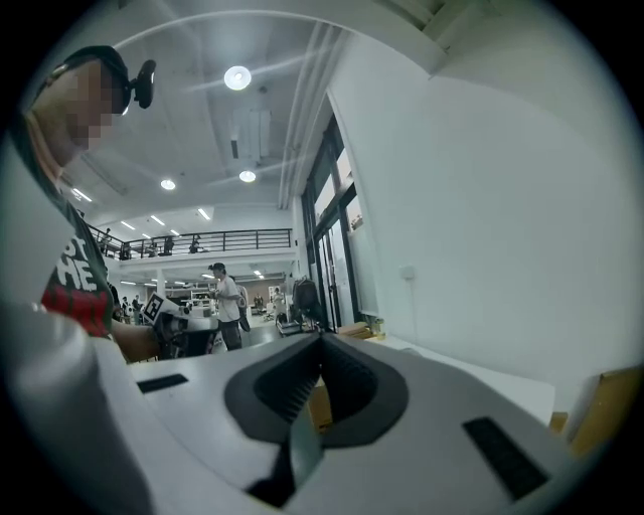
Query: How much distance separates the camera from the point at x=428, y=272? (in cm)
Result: 81.4 cm
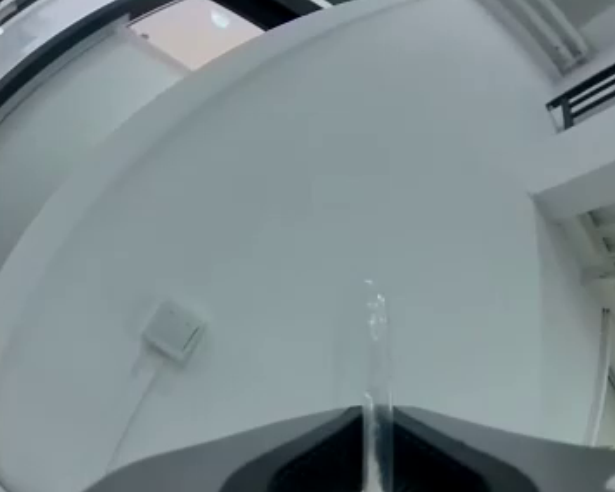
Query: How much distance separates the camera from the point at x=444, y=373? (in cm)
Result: 55.0 cm
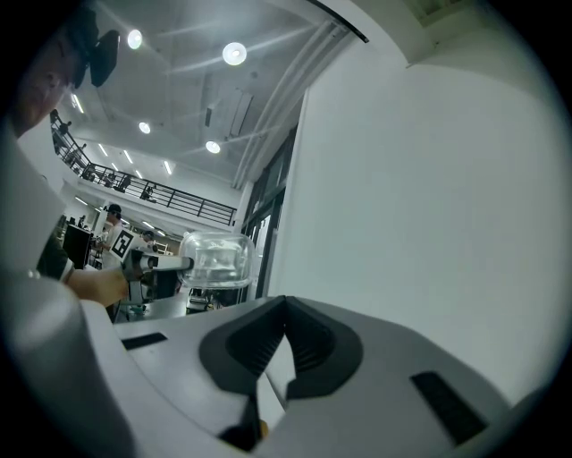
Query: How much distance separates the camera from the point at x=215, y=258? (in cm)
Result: 28.7 cm
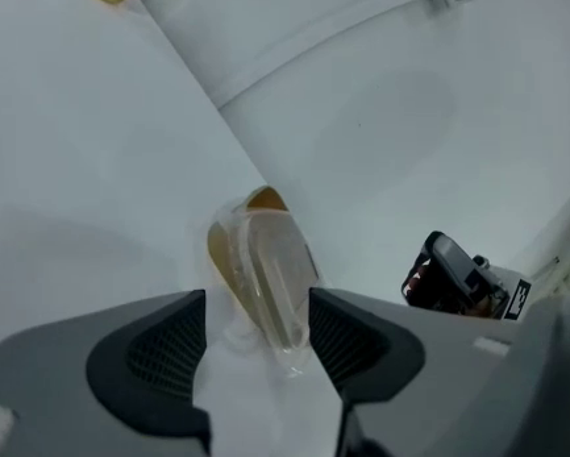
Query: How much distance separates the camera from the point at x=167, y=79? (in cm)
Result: 18.6 cm
